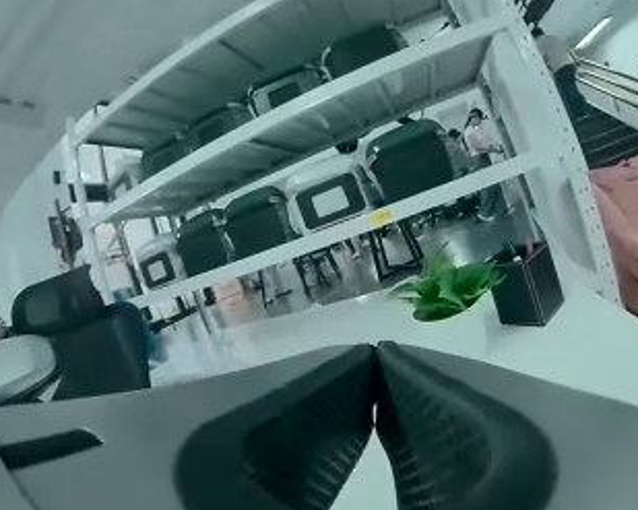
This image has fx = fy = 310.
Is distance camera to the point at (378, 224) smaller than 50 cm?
Nope
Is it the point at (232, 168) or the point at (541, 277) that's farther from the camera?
point at (232, 168)
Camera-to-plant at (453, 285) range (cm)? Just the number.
46
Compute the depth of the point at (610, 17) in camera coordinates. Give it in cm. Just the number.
290
